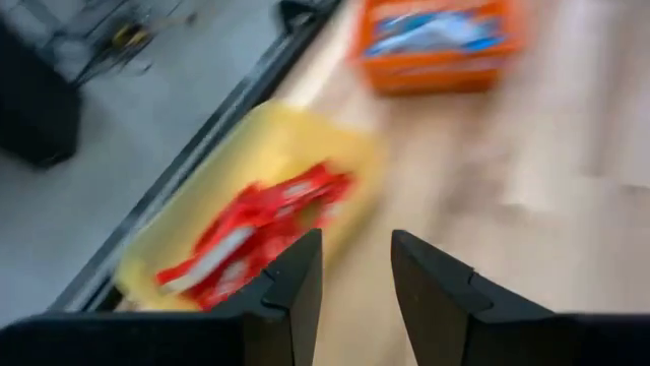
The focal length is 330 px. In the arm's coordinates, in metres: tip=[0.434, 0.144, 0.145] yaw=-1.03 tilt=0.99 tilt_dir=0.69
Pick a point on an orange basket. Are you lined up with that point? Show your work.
Orange basket: pixel (452, 70)
Spot straight below the gripper: (393, 335)
Offset right in the image ≈ 0.083 m
Offset up in the image ≈ 0.215 m
Image right, in the arm's axes = (cos(yaw), sin(yaw)) = (cos(-1.03), sin(-1.03)) = (0.515, -0.857)
Image up, in the arm's axes = (-sin(yaw), cos(yaw)) = (0.857, 0.515)
Move = offset right × image right + offset up × image up = 0.083 × (0.515, -0.857) + 0.215 × (0.857, 0.515) = (0.227, 0.040) m
Target = tip + move = (0.434, 0.144) + (0.227, 0.040) = (0.661, 0.184) m
Distance to move = √(0.227² + 0.040²) = 0.230 m
Lined up (within 0.02 m)? 0.230 ≥ 0.02, so no
